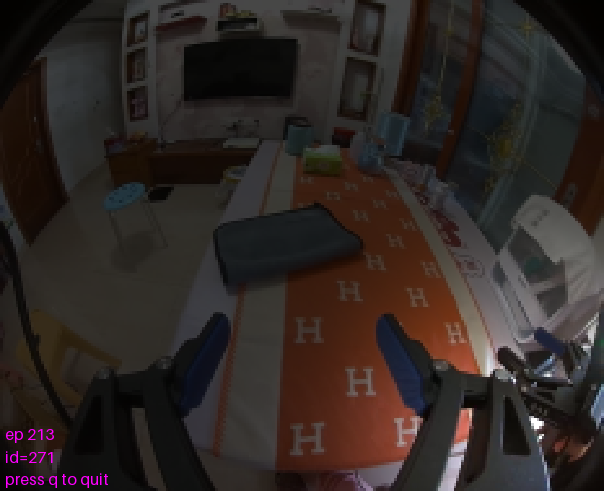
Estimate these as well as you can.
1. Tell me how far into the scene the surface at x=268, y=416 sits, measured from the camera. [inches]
10 in
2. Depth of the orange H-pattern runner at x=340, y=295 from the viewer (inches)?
16 in
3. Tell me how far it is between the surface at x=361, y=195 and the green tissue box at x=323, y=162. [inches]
7 in
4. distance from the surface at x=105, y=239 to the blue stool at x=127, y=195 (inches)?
28 in
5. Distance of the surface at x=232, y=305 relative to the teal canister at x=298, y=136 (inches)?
29 in
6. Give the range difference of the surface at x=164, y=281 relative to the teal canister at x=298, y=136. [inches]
17 in
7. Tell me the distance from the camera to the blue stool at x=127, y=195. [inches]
43 in
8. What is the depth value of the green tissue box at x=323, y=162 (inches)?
30 in
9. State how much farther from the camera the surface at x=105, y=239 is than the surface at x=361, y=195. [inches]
29 in
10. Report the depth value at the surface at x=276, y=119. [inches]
80 in
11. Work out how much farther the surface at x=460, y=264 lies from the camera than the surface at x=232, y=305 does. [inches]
6 in
